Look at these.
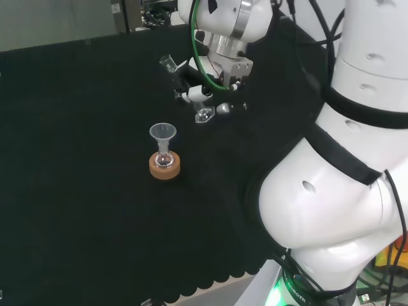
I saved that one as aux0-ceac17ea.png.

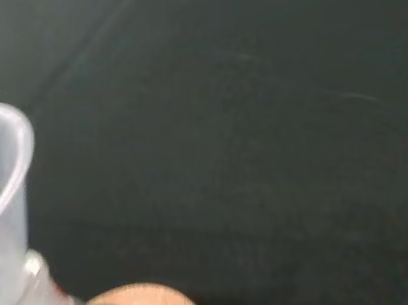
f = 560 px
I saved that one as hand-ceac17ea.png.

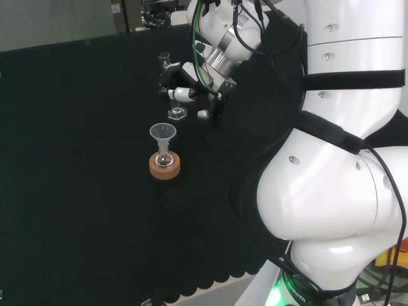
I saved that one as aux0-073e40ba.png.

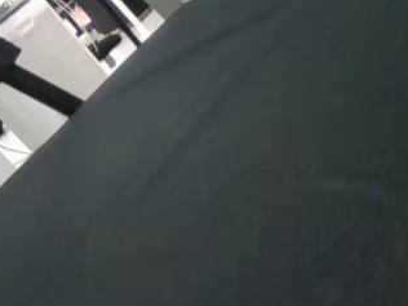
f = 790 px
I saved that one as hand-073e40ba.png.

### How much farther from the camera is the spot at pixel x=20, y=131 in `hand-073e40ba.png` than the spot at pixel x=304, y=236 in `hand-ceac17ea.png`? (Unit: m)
2.602

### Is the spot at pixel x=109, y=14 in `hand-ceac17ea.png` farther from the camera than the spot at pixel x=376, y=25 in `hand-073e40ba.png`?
yes

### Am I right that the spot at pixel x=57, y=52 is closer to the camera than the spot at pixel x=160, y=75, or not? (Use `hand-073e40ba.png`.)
no

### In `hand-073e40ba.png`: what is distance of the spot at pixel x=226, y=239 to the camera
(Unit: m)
0.276

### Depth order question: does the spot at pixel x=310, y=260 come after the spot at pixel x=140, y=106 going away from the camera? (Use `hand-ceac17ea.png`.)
no

